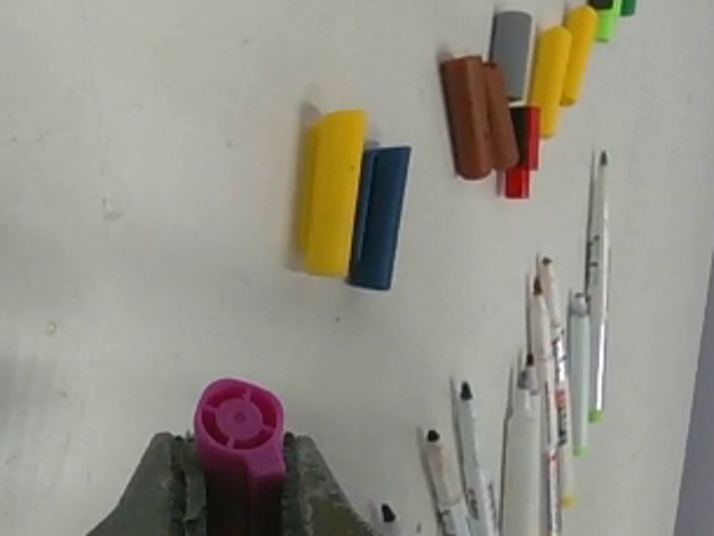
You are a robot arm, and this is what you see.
Prompt: Which lies at the greater depth: the surface at 3,389 or the surface at 293,97?
Response: The more distant is the surface at 293,97.

Prompt: What distance separates the surface at 694,452 from the camera, in cm? Round it.
Response: The camera is 79 cm from the surface at 694,452.

Prompt: Depth of the surface at 200,518 from the viewer, in cm? Round it.
Response: Estimated at 10 cm.

